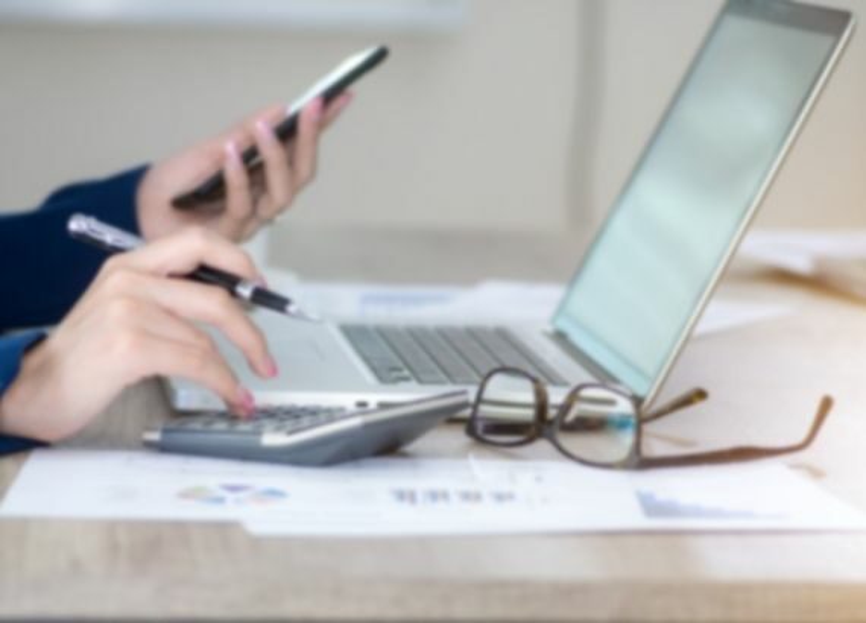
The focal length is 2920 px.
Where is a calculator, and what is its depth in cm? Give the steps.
Pixel: (307, 430)
Opposite edges: (146, 442), (468, 406)
Size in pixels = √((468 - 146)² + (442 - 406)²) = 324 px
Real size ≈ 13.9 cm
Depth = focal length × real size / size in pixels = 2920 × 13.9 / 324 = 125.3 cm
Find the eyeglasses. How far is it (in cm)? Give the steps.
Pixel: (594, 423)
Opposite edges: (473, 407), (804, 447)
Size in pixels = √((804 - 473)² + (447 - 407)²) = 333 px
Real size ≈ 15.2 cm
Depth = focal length × real size / size in pixels = 2920 × 15.2 / 333 = 133.3 cm
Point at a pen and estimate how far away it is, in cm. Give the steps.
Pixel: (201, 275)
Opposite edges: (67, 224), (316, 318)
Size in pixels = √((316 - 67)² + (318 - 224)²) = 266 px
Real size ≈ 12.7 cm
Depth = focal length × real size / size in pixels = 2920 × 12.7 / 266 = 139.4 cm
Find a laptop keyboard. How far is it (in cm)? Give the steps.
Pixel: (442, 353)
Opposite edges: (353, 347), (565, 382)
Size in pixels = √((565 - 353)² + (382 - 347)²) = 215 px
Real size ≈ 10.8 cm
Depth = focal length × real size / size in pixels = 2920 × 10.8 / 215 = 146.7 cm
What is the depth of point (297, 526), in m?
1.165
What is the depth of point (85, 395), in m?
1.275
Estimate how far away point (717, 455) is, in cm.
128.8
